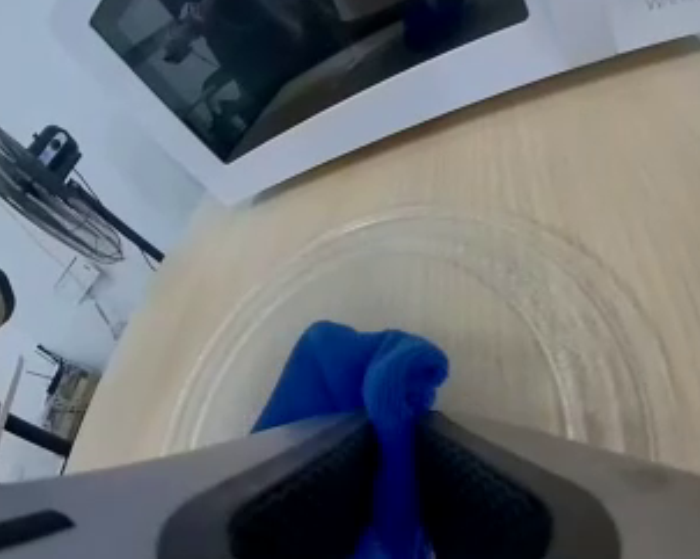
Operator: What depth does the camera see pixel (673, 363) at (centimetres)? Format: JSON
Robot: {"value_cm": 8.3}
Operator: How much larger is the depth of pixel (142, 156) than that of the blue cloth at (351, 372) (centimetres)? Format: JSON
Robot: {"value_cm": 130.1}
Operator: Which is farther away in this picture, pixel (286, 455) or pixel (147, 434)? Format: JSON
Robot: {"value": "pixel (147, 434)"}
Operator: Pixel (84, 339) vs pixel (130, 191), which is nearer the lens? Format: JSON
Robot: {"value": "pixel (130, 191)"}
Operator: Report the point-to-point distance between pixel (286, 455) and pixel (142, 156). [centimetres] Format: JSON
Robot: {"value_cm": 171.3}
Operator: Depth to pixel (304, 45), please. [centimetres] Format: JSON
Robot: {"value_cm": 20.0}
